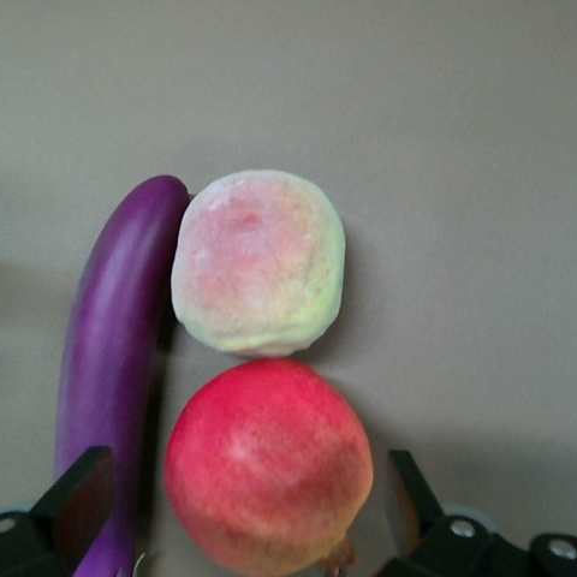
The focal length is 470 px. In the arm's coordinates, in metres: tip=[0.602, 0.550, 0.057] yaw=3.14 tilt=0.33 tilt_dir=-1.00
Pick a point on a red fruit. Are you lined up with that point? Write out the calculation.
Red fruit: at (269, 465)
Where the gripper would land: (253, 459)
Gap right in the picture ≈ 0.008 m
Gap up in the picture ≈ -0.001 m
Picture right, in the arm's axes = (cos(yaw), sin(yaw)) = (cos(3.14), sin(3.14)) = (-1.000, 0.002)
Picture up, in the arm's axes = (-sin(yaw), cos(yaw)) = (-0.002, -1.000)
Move = gap right × picture right + gap up × picture up = 0.008 × (-1.000, 0.002) + (-0.001) × (-0.002, -1.000) = (-0.008, 0.001) m
New position = tip + move = (0.602, 0.550) + (-0.008, 0.001) = (0.594, 0.551) m
Length of the move = √((-0.008)² + 0.001²) = 0.008 m
Lined up (within 0.02 m)? 0.008 < 0.02, so yes
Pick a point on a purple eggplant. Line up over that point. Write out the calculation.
Purple eggplant: at (108, 354)
Where the gripper would land: (253, 459)
Gap right in the picture ≈ -0.070 m
Gap up in the picture ≈ 0.039 m
Picture right, in the arm's axes = (cos(yaw), sin(yaw)) = (cos(3.14), sin(3.14)) = (-1.000, 0.002)
Picture up, in the arm's axes = (-sin(yaw), cos(yaw)) = (-0.002, -1.000)
Move = gap right × picture right + gap up × picture up = -0.070 × (-1.000, 0.002) + 0.039 × (-0.002, -1.000) = (0.070, -0.039) m
New position = tip + move = (0.602, 0.550) + (0.070, -0.039) = (0.672, 0.511) m
Length of the move = √(0.070² + (-0.039)²) = 0.080 m
Lined up before the move (within 0.02 m)? 0.080 ≥ 0.02, so no
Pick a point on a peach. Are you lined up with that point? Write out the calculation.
Peach: at (261, 245)
Where the gripper would land: (253, 459)
Gap right in the picture ≈ 0.005 m
Gap up in the picture ≈ 0.076 m
Picture right, in the arm's axes = (cos(yaw), sin(yaw)) = (cos(3.14), sin(3.14)) = (-1.000, 0.002)
Picture up, in the arm's axes = (-sin(yaw), cos(yaw)) = (-0.002, -1.000)
Move = gap right × picture right + gap up × picture up = 0.005 × (-1.000, 0.002) + 0.076 × (-0.002, -1.000) = (-0.005, -0.076) m
New position = tip + move = (0.602, 0.550) + (-0.005, -0.076) = (0.597, 0.474) m
Length of the move = √((-0.005)² + (-0.076)²) = 0.076 m
Lined up (within 0.02 m)? 0.076 ≥ 0.02, so no
